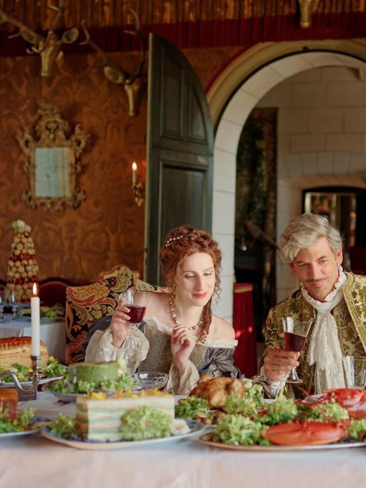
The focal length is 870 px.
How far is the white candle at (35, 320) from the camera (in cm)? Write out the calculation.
Edge pixels: (35, 282), (35, 357)
Real size ≈ 19.2 cm
Apparent size = 357 - 282 = 75 px
Depth = focal length · real size / apparent size = 870 · 19.2 / 75 = 222.7 cm
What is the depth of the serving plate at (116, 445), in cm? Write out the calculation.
Edge pixels: (41, 435), (206, 426)
Real size ≈ 35.7 cm
Apparent size = √((206 - 41)² + (435 - 426)²) = 165 px
Depth = focal length · real size / apparent size = 870 · 35.7 / 165 = 188.2 cm
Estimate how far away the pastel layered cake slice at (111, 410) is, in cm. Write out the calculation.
Edge pixels: (75, 419), (174, 414)
Real size ≈ 21.7 cm
Apparent size = √((174 - 75)² + (419 - 414)²) = 99 px
Depth = focal length · real size / apparent size = 870 · 21.7 / 99 = 190.7 cm
